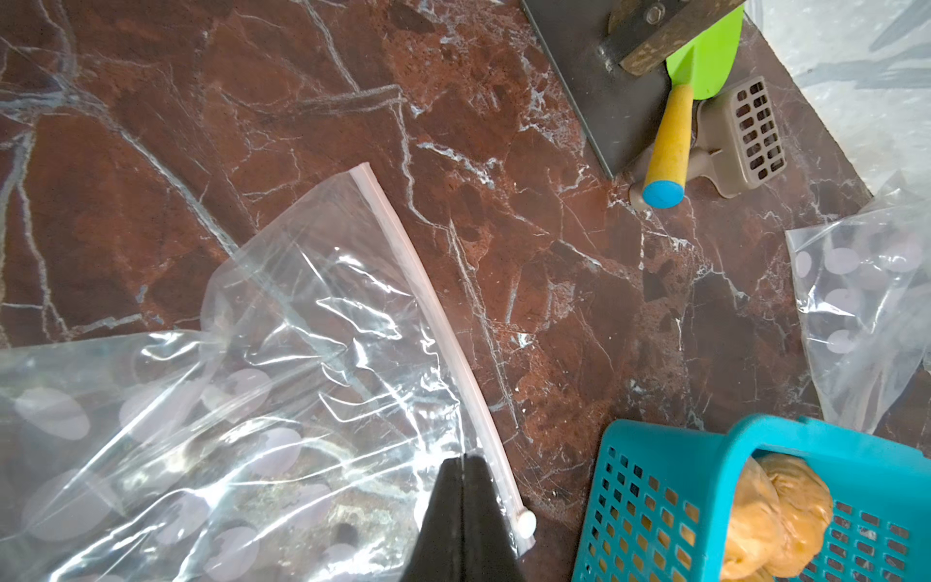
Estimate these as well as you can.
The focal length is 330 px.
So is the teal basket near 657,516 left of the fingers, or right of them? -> right
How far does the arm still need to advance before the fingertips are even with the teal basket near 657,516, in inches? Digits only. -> 2
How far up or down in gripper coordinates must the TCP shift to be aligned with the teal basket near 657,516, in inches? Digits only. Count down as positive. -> 4
